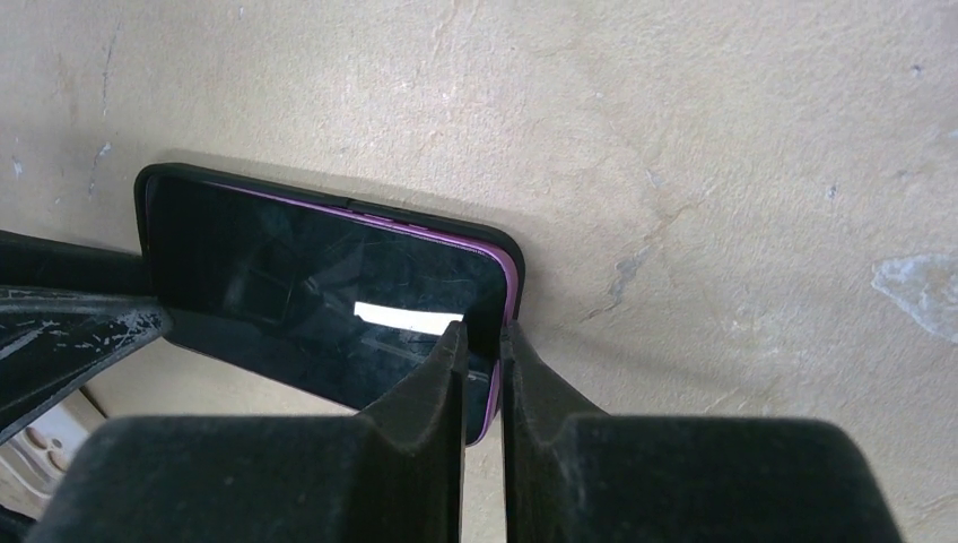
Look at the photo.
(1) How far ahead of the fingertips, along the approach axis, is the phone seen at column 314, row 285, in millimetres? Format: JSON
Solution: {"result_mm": 21}
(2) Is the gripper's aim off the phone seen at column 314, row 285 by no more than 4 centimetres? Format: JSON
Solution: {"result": false}
